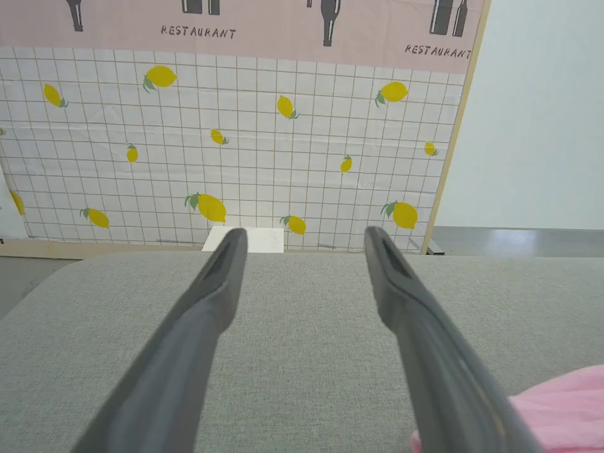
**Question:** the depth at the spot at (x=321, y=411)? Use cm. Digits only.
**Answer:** 23.3

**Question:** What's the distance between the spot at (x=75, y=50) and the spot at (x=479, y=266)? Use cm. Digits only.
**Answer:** 96.0

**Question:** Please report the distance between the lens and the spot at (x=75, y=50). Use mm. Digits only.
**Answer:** 690

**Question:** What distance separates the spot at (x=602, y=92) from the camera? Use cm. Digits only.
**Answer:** 100.2

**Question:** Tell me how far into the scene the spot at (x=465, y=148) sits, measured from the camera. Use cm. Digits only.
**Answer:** 105.2

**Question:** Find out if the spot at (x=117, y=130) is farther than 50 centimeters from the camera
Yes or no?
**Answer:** Yes.

